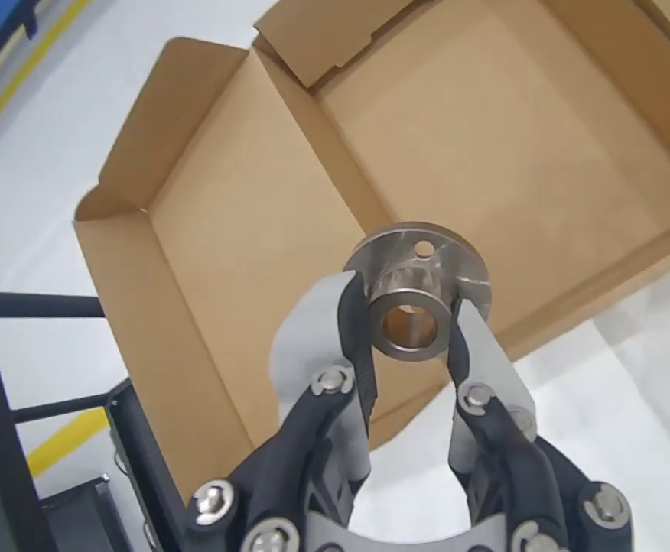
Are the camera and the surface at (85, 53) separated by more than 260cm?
nope
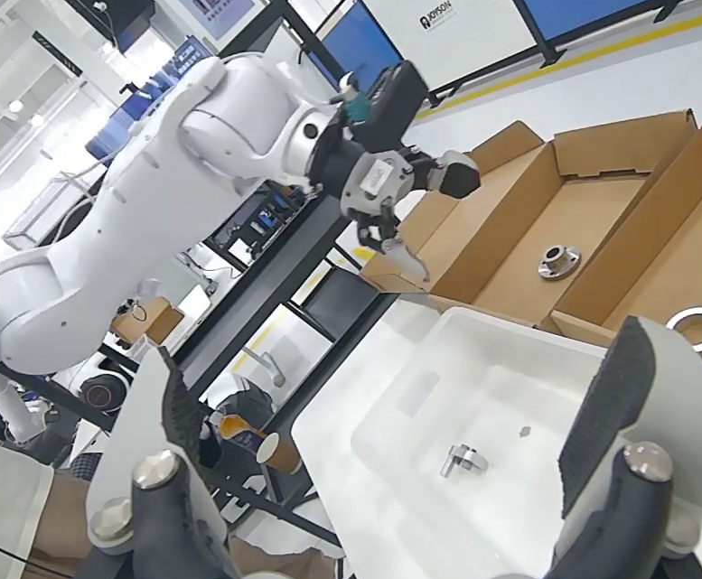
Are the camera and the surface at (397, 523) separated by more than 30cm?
yep
